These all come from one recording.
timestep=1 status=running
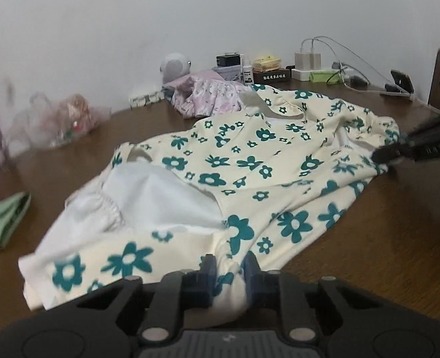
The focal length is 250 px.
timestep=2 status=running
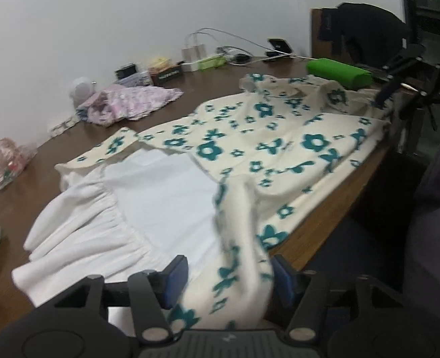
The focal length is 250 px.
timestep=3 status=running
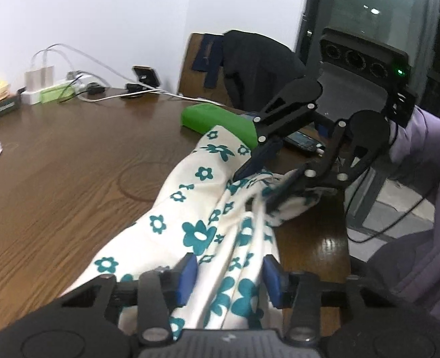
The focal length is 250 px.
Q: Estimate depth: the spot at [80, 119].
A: It's roughly 40.5 cm from the lens.
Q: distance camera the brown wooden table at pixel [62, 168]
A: The depth is 26.3 cm.
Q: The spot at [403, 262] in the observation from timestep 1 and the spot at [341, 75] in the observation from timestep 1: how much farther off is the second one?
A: by 50.3 cm
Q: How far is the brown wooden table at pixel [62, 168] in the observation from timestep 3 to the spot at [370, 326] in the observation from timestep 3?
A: Around 31.9 cm, point to point.
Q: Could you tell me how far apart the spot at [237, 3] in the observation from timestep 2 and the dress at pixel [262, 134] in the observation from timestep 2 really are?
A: Roughly 87.1 cm in a straight line.
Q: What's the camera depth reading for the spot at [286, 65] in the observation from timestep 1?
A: Estimated at 73.6 cm.
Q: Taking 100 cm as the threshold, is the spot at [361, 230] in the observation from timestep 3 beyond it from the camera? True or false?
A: true
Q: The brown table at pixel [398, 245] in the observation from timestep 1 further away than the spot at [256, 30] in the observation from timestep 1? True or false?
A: false
